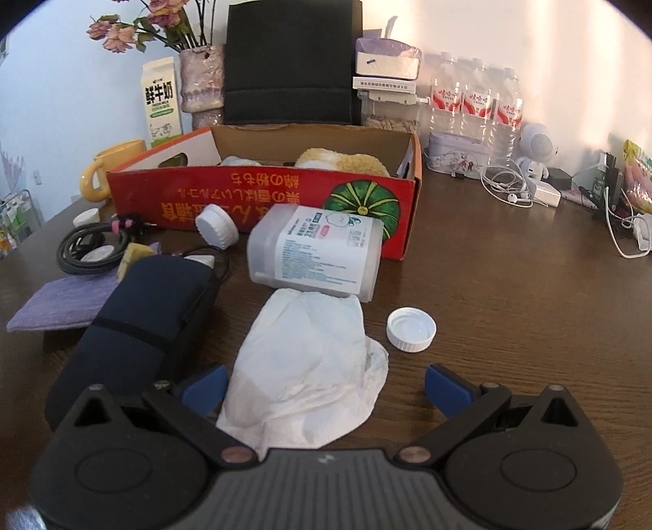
i need the depth for the surface at [375, 477]
(Unit: mm)
about 49 millimeters
The surface at [558, 405] or the surface at [292, 341]: which one is farther away from the camera?
the surface at [292, 341]
Give the 3D distance separating the surface at [325, 237] and the surface at [316, 117]. (Unit: mm)
about 406 millimeters
The surface at [316, 117] vs the surface at [100, 170]: how much deeper into the scene is the first (mm)?
about 132 millimeters
what is distance of the surface at [325, 237] to the camera
(Unit: mm)
about 189 millimeters
